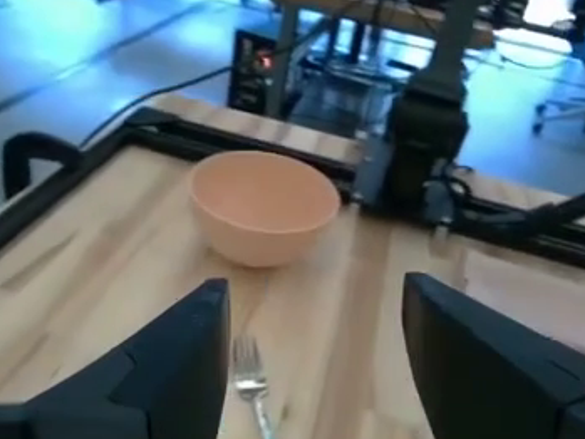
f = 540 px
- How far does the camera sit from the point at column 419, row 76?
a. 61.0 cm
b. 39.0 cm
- a
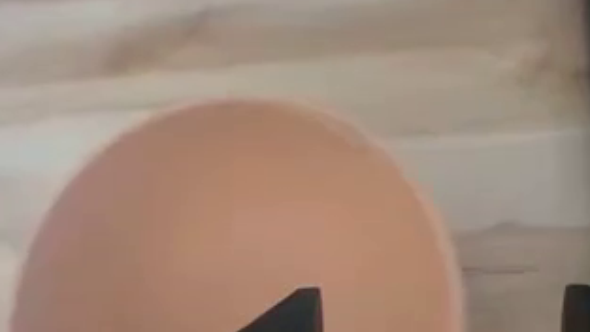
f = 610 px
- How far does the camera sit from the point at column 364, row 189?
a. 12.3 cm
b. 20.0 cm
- b
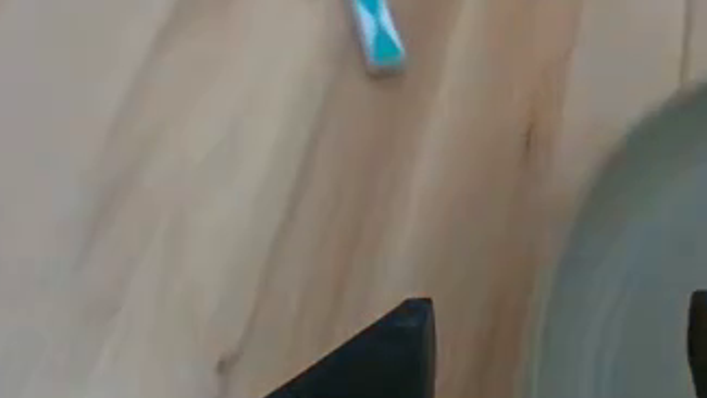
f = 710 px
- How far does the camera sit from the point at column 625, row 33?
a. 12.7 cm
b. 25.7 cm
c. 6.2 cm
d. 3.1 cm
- b
